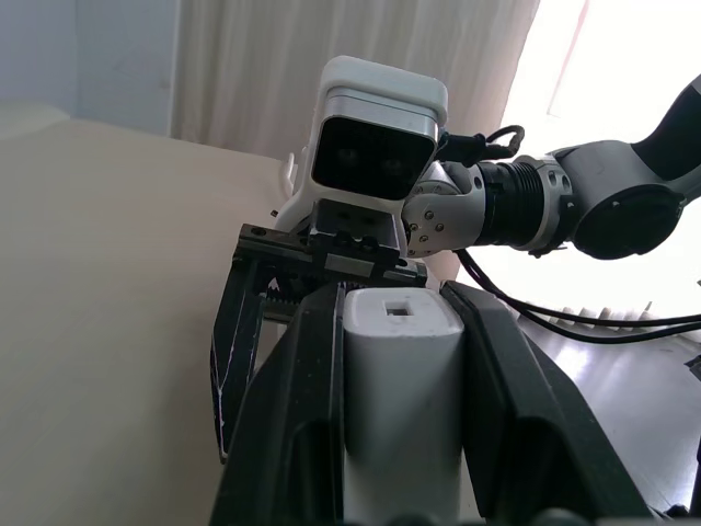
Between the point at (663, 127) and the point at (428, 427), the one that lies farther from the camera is the point at (663, 127).
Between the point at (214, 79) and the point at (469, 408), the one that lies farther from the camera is the point at (214, 79).
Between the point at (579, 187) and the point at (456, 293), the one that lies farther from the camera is the point at (579, 187).
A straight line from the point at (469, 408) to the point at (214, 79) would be one hundred thirty-three centimetres long.
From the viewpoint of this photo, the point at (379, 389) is seven centimetres away.
